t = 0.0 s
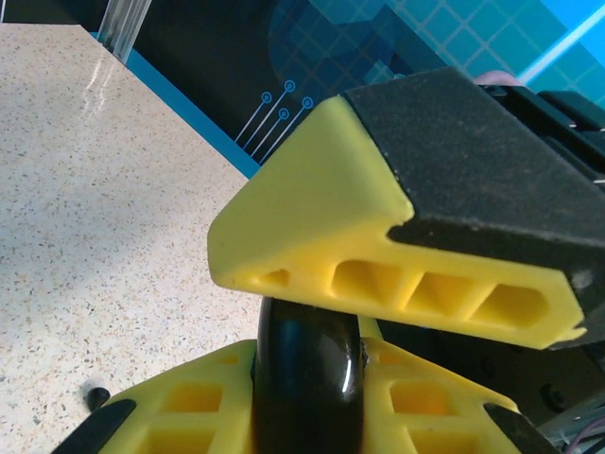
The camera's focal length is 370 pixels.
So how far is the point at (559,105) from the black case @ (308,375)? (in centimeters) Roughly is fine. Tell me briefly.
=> ~9 cm
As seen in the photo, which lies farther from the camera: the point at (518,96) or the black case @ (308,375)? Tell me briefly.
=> That would be the point at (518,96).
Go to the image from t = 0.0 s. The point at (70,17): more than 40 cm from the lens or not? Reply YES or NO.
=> YES
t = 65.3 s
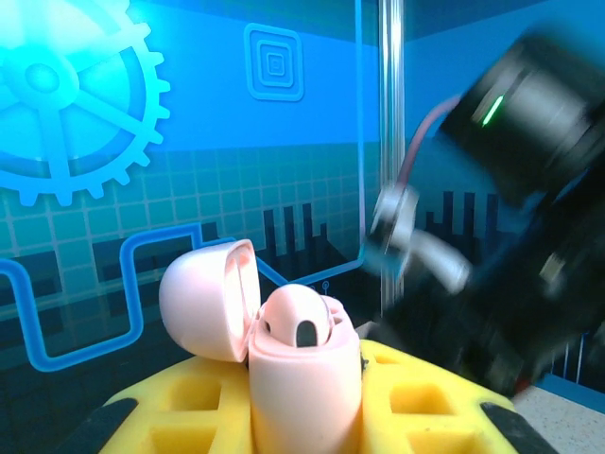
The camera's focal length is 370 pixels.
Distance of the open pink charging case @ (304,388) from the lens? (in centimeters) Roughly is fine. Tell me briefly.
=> Looks like 6 cm.
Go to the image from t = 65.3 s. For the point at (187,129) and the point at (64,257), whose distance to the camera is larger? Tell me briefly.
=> Probably the point at (187,129).
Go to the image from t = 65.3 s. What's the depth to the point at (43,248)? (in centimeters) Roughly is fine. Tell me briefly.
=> Close to 43 cm.
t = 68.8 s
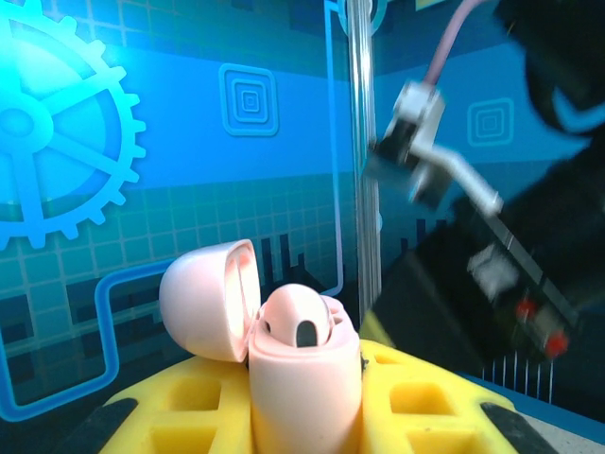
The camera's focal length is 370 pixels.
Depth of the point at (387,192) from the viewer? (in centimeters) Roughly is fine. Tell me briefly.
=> Looks like 80 cm.
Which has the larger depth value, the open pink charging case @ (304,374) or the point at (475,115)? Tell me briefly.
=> The point at (475,115) is further.
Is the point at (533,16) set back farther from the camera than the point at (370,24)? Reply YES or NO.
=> NO
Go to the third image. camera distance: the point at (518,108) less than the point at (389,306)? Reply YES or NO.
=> NO
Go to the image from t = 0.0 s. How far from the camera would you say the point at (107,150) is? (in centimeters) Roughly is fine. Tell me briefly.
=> Approximately 42 cm.
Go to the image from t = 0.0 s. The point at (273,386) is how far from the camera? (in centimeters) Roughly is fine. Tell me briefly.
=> It's about 6 cm away.
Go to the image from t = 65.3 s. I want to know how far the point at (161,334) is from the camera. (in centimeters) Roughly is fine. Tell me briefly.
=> The depth is 53 cm.
